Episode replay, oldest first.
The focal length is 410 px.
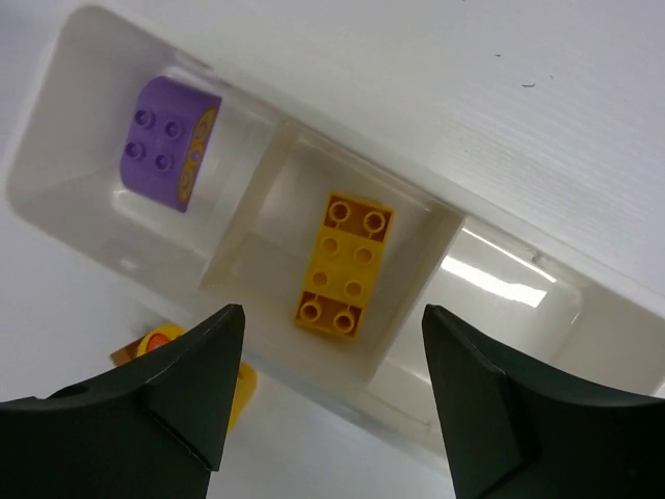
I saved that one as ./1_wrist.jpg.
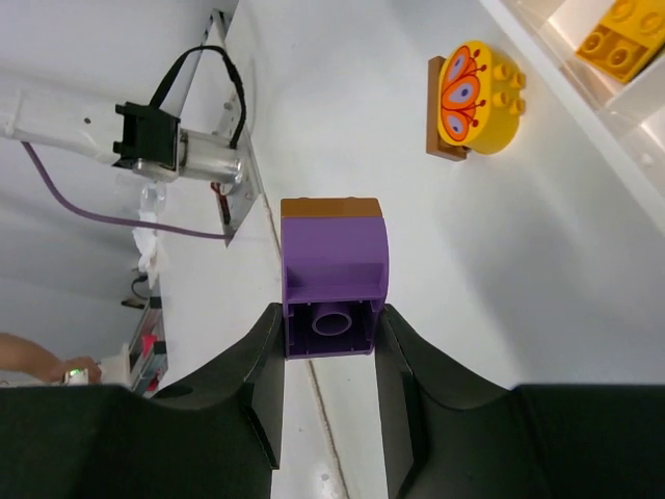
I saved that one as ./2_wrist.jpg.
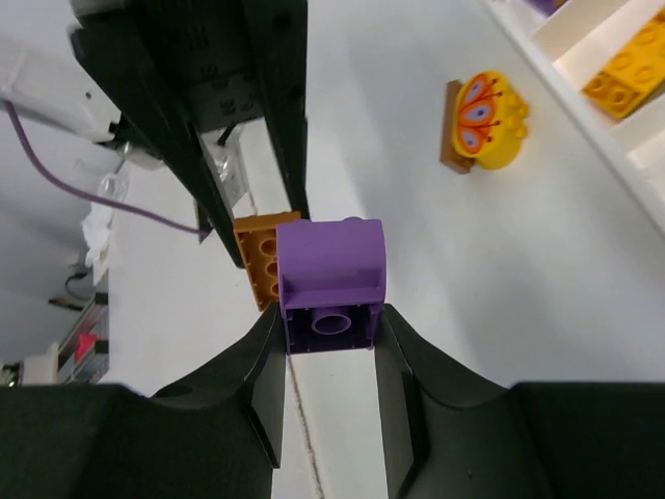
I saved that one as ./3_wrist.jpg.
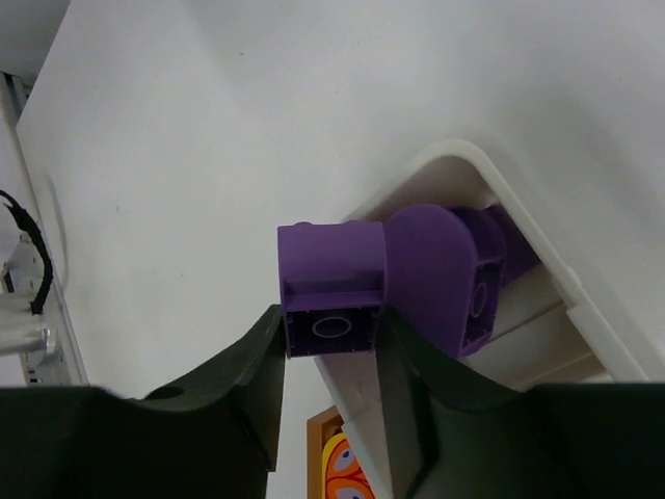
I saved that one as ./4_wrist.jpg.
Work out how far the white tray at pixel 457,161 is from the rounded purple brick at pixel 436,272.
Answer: 0.038m
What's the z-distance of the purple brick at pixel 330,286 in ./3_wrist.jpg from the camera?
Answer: 0.120m
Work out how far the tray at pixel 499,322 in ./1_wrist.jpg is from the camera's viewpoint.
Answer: 0.206m
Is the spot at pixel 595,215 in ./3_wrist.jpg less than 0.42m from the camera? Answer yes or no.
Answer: Yes
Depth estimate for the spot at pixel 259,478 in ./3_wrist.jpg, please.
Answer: 0.083m
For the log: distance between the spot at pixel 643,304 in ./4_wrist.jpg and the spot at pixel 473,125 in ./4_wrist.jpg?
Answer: 0.101m
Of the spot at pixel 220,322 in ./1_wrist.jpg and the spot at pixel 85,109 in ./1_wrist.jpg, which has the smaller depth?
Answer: The spot at pixel 220,322 in ./1_wrist.jpg
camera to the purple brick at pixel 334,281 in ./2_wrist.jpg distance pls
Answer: 0.120m
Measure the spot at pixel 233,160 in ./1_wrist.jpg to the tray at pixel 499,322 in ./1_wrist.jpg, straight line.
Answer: 0.160m
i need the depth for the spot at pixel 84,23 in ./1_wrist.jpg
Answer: 0.159m
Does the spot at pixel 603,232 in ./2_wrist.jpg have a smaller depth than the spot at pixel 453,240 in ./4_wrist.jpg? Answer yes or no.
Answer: No
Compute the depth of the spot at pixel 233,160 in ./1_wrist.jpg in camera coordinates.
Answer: 0.212m
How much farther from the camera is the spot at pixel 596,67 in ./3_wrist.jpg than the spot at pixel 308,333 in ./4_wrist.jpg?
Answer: 0.126m
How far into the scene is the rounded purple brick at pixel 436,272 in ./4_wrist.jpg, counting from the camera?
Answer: 0.137m
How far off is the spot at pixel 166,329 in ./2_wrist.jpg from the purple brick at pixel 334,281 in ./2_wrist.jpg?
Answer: 0.866m
